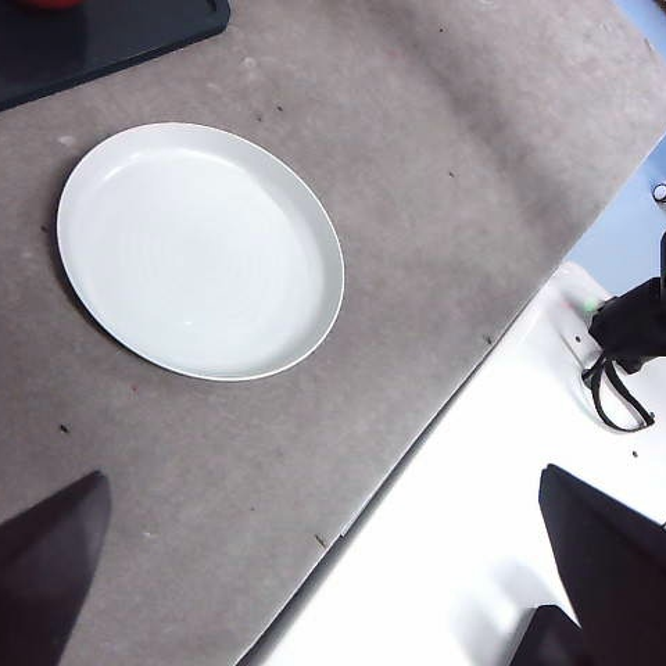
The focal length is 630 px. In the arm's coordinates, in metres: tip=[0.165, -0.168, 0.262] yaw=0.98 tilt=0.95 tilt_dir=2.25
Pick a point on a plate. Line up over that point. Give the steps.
Plate: pixel (199, 249)
Spot straight below the gripper: (143, 621)
Gap right in the picture ~ 0.002 m
Gap up in the picture ~ 0.224 m
Picture right, in the arm's axes = (cos(yaw), sin(yaw)) = (cos(0.98), sin(0.98)) = (0.557, 0.830)
Picture up, in the arm's axes = (-sin(yaw), cos(yaw)) = (-0.830, 0.557)
Move = gap right * picture right + gap up * picture up = 0.002 * (0.557, 0.830) + 0.224 * (-0.830, 0.557) = (-0.185, 0.126) m
Target = tip + move = (0.165, -0.168) + (-0.185, 0.126) = (-0.020, -0.042) m
Distance to move = sqrt((-0.185)**2 + 0.126**2) = 0.224 m
Lined up before the move (within 0.02 m)? 0.224 >= 0.02, so no
